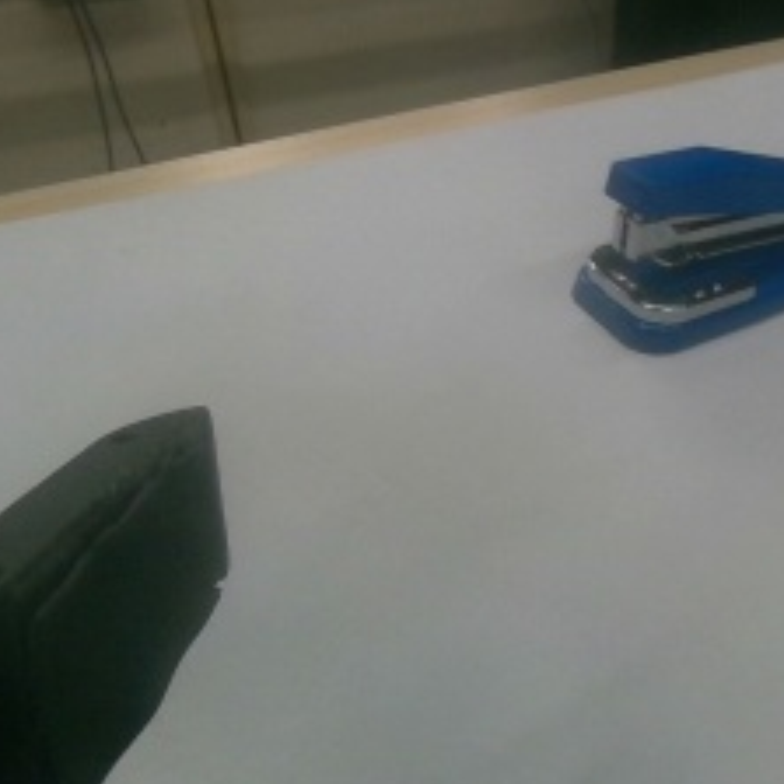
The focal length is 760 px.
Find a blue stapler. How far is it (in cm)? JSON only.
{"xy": [743, 232], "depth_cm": 28.8}
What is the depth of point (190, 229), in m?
0.353
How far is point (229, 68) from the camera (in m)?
1.397
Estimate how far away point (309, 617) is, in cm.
19.0
